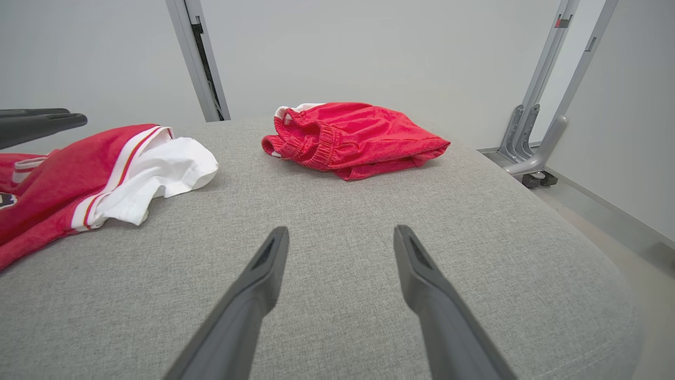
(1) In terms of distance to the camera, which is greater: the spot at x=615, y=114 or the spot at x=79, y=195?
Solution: spot at x=615, y=114
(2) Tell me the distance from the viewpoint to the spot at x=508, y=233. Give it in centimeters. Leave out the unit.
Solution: 24
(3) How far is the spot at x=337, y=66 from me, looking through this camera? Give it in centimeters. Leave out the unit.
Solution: 58
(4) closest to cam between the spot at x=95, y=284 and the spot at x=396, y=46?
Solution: spot at x=95, y=284
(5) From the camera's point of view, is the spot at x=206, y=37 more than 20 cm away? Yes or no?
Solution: Yes
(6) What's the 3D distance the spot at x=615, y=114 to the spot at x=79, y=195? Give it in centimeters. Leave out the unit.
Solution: 104
